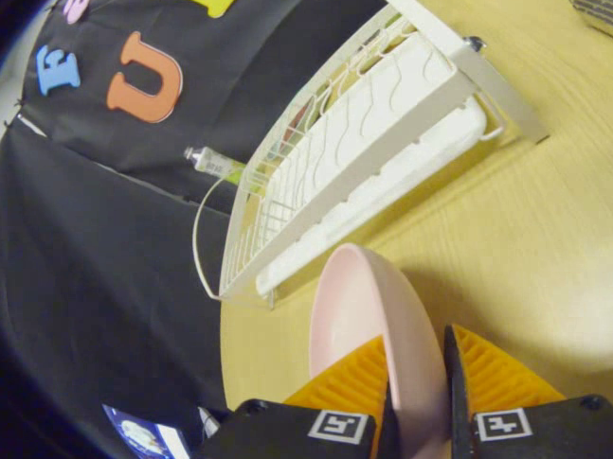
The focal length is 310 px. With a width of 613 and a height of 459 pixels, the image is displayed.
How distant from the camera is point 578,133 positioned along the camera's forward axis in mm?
108

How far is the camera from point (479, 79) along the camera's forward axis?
105 millimetres

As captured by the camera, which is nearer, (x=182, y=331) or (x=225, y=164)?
(x=225, y=164)

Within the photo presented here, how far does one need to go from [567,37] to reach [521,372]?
10.43 inches

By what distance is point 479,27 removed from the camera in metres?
0.224

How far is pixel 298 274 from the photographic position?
38.3 centimetres

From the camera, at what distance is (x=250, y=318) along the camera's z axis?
545mm

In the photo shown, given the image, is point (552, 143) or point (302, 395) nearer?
point (302, 395)

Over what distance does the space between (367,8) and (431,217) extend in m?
0.662

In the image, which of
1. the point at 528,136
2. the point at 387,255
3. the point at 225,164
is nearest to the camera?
the point at 528,136

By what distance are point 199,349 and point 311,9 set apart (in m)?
1.148

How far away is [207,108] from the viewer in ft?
2.748

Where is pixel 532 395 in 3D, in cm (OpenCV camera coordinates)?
(6.3, 6.4, 6.3)

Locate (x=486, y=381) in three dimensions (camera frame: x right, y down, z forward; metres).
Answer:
(0.054, 0.063, 0.079)

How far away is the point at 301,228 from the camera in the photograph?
0.220m

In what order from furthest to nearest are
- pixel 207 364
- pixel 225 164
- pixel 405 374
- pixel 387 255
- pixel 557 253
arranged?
pixel 207 364 > pixel 225 164 > pixel 387 255 > pixel 557 253 > pixel 405 374

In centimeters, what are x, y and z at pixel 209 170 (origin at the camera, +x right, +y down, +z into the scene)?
(-23.6, -14.5, 67.8)

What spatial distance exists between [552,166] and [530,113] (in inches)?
1.46

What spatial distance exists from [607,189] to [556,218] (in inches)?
1.28

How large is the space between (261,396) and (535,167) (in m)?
0.496

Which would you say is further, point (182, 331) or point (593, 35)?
point (182, 331)

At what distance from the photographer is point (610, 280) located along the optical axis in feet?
0.258

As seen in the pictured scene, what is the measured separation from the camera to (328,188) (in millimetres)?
179
